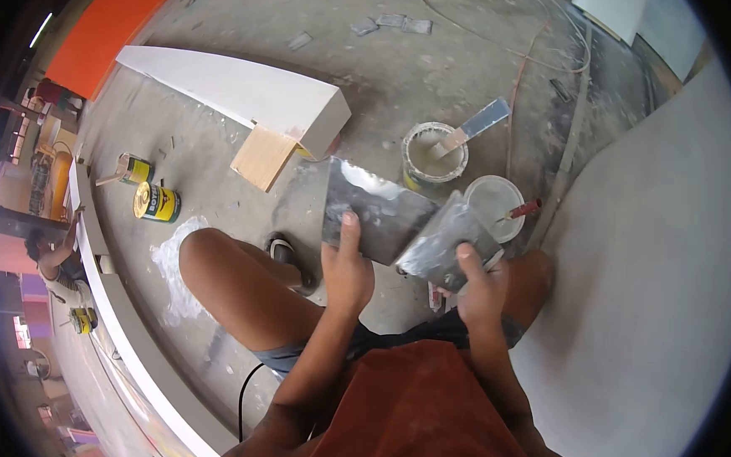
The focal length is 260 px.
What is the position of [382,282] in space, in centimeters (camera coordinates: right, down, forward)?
(5.1, 16.5, 76.9)

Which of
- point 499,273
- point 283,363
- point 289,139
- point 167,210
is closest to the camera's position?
point 499,273

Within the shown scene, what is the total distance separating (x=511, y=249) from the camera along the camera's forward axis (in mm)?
720

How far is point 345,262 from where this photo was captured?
29.1 centimetres

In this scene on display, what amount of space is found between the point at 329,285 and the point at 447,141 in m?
0.50

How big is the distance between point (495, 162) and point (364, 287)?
675 mm

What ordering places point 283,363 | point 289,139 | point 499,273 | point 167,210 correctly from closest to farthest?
point 499,273 → point 283,363 → point 289,139 → point 167,210

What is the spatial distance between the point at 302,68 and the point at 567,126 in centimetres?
111.9

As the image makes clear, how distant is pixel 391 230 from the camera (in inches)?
12.22

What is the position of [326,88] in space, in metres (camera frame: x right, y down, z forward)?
(-0.105, -0.373, 0.608)

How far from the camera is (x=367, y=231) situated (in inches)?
12.04

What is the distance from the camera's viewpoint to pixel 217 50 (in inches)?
44.22

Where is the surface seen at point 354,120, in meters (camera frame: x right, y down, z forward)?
(-0.039, -0.389, 0.865)

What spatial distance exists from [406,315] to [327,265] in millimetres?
543

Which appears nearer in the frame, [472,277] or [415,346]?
[472,277]

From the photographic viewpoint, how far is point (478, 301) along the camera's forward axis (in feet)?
0.94

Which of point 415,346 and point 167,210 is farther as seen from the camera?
point 167,210

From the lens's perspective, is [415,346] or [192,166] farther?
[192,166]

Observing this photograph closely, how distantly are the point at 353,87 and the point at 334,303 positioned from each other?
84.5cm

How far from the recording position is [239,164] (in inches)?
25.88

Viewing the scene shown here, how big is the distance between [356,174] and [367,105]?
0.69 m

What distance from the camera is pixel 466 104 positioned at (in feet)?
2.58

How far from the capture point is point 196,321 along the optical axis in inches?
35.54
